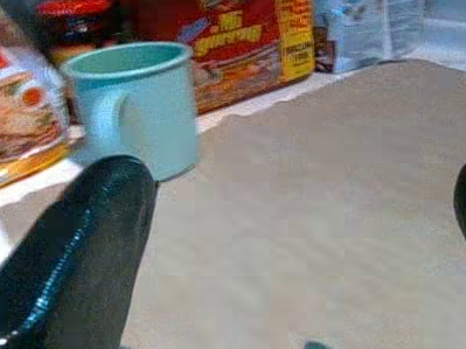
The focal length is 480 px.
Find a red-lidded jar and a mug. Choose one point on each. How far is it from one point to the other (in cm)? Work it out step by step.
Red-lidded jar: at (70, 21), depth ≈ 39.7 cm
Mug: at (136, 109), depth ≈ 29.4 cm
Offset in the image plane ≈ 11.6 cm
Depth offset = 39.7 - 29.4 = 10.3 cm
Straight-line distance = √(offset in the image plane² + depth offset²) = √(11.6² + 10.3²) = 15.5 cm
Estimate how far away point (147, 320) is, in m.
0.213
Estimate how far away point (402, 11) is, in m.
0.526
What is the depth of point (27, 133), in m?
0.342
